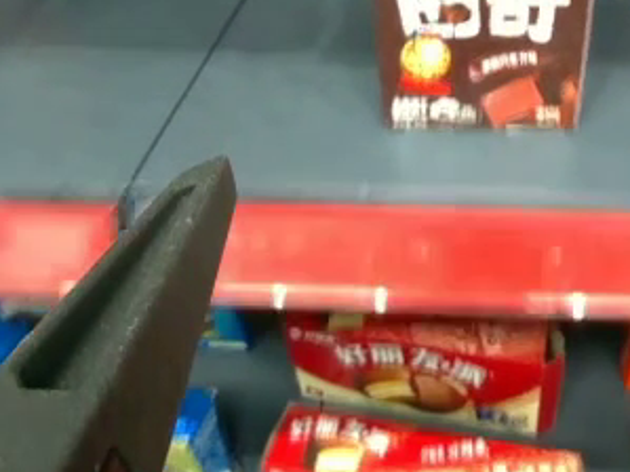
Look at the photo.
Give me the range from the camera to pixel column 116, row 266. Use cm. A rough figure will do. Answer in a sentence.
Pixel column 116, row 266 appears at a camera distance of 10 centimetres.
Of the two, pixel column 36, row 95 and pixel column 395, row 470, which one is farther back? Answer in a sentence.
Between pixel column 36, row 95 and pixel column 395, row 470, the more distant from the lens is pixel column 395, row 470.
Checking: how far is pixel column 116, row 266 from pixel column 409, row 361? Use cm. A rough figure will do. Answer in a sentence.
The distance from pixel column 116, row 266 to pixel column 409, row 361 is 51 centimetres.
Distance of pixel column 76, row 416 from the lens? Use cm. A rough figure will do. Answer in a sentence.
The camera sees pixel column 76, row 416 at a depth of 8 centimetres.
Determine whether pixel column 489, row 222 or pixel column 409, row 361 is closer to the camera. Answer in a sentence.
In the depth comparison of pixel column 489, row 222 and pixel column 409, row 361, the closer one is pixel column 489, row 222.
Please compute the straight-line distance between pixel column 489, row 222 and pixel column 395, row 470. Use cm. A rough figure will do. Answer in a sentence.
Between pixel column 489, row 222 and pixel column 395, row 470, the distance is 29 centimetres.
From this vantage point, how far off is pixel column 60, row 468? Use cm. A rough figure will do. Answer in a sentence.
Pixel column 60, row 468 has a depth from the camera of 7 centimetres.
